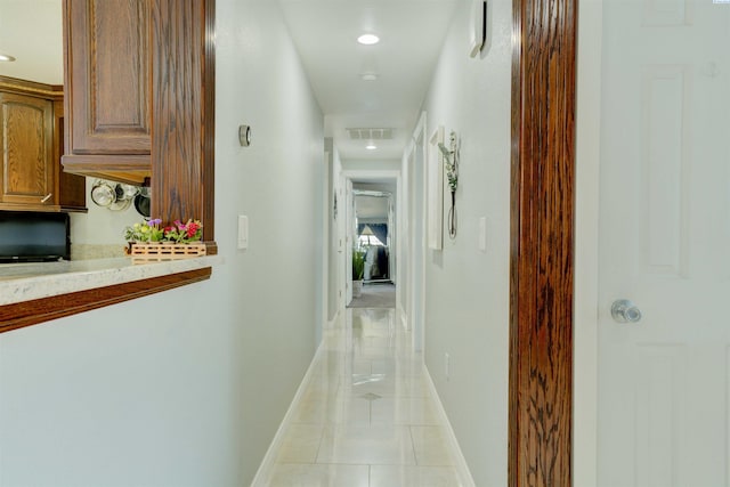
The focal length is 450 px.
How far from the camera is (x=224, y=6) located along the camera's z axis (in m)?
1.56

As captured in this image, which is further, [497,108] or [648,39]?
[497,108]

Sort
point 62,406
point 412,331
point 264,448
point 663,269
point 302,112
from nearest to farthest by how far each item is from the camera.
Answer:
point 62,406, point 663,269, point 264,448, point 302,112, point 412,331

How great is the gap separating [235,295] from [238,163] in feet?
1.63

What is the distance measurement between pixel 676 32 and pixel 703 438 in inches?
45.3

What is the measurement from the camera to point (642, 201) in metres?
1.28

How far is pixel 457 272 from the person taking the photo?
228 centimetres

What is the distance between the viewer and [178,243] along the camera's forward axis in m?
1.26

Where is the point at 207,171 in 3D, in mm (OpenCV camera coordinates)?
(-476, -217, 1362)

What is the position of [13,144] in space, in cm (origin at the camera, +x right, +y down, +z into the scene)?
(-269, -76, 345)

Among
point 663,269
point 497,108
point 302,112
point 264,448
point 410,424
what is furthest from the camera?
point 302,112

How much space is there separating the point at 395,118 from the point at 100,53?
341 centimetres

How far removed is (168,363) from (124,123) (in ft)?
2.58

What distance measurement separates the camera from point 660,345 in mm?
1264

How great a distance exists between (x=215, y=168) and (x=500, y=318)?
106 cm

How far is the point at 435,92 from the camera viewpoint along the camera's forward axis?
318cm

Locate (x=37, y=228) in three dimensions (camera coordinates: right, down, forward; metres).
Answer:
(-2.57, -0.12, 3.54)

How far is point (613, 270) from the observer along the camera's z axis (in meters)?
1.27

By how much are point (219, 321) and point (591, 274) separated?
1149 mm

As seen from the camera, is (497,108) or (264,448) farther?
(264,448)

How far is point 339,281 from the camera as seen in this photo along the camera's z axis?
6238 mm

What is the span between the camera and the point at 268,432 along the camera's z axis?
214 centimetres

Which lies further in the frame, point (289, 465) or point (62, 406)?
point (289, 465)
